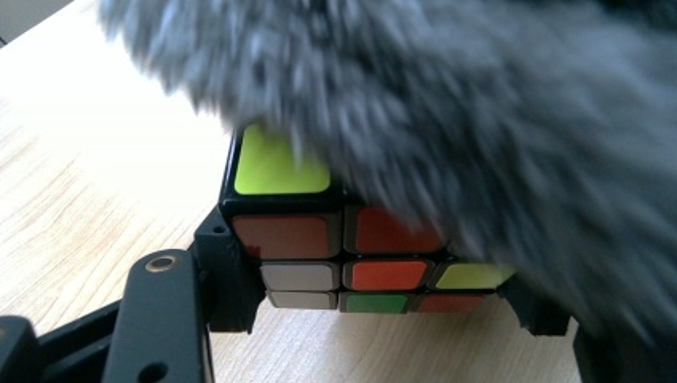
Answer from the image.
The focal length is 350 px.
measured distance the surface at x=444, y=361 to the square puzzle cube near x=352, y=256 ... 3in
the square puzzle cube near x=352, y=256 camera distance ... 3in
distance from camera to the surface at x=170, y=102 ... 10in
